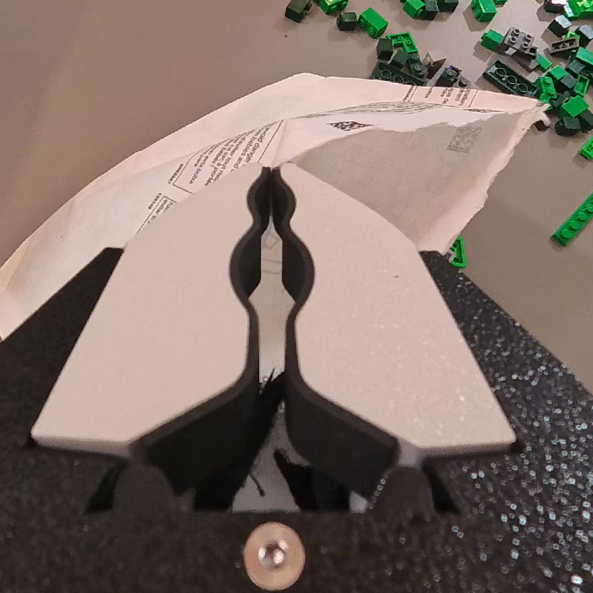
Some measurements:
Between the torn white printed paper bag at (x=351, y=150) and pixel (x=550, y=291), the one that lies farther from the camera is pixel (x=550, y=291).
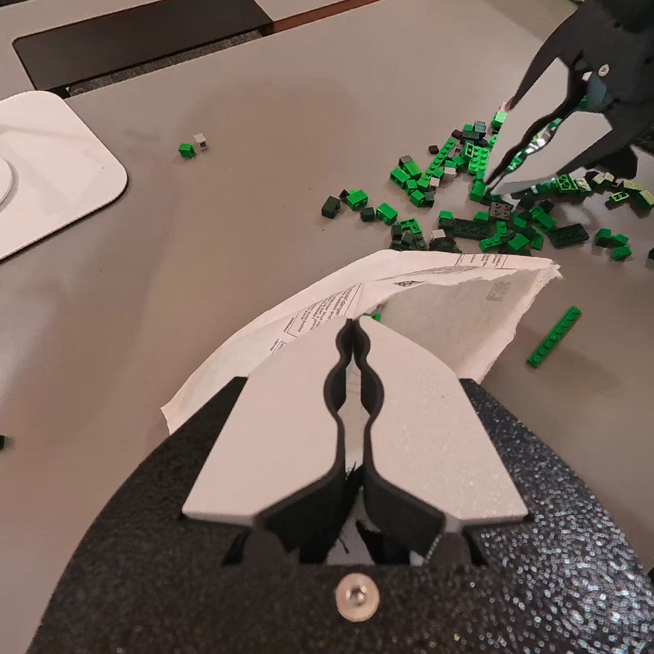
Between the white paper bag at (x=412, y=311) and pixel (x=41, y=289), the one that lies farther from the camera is pixel (x=41, y=289).
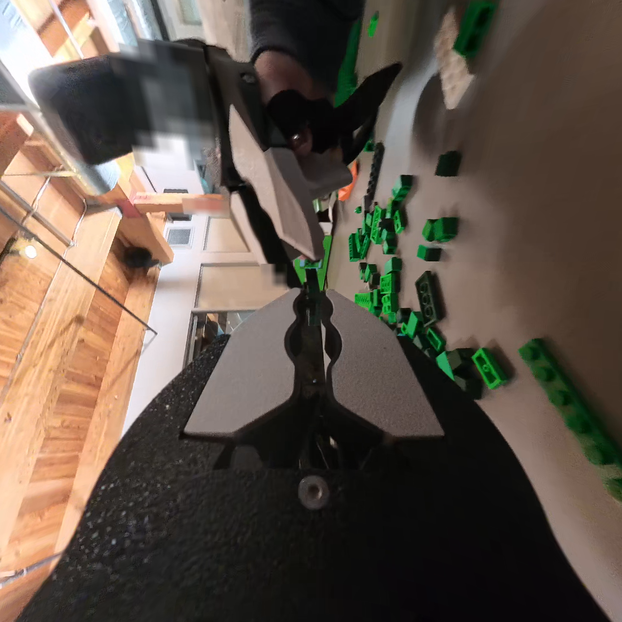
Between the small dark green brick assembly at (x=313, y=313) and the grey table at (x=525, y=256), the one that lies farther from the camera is the small dark green brick assembly.
